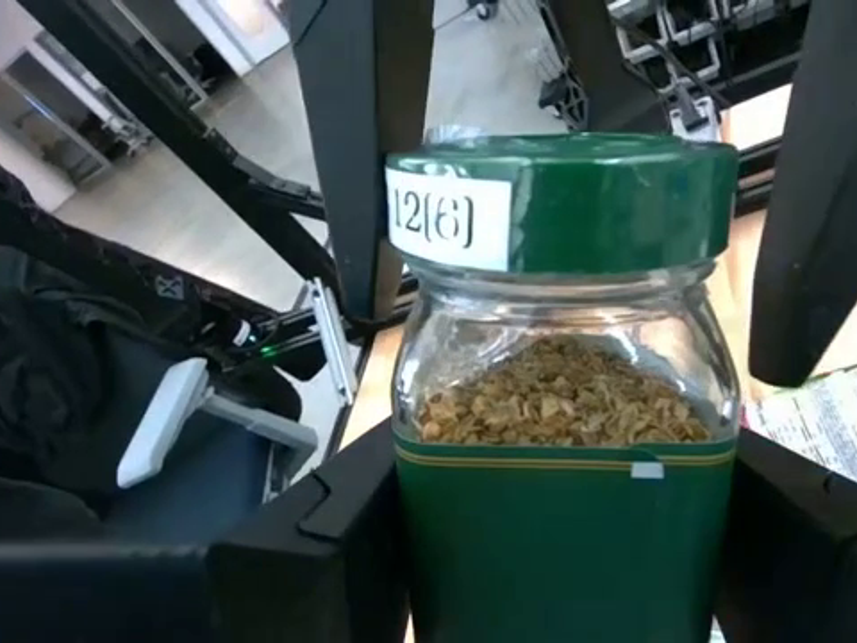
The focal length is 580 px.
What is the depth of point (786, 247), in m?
0.078
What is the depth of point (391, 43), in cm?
7.7
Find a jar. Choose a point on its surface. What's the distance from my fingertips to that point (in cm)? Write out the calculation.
Where the fingertips would meet: pixel (546, 424), depth ≈ 10.9 cm
Jar: pixel (561, 358), depth ≈ 6.6 cm
Ahead = object depth − fingertip depth = 6.6 − 10.9 = -4.3 cm
Right of the fingertips ≈ -0.2 cm
Down from the fingertips ≈ -1.5 cm
Total distance = √(ahead² + right² + down²) = √((-4.3)² + (-0.2)² + (-1.5)²) = 4.6 cm
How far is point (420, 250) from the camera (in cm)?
6.6
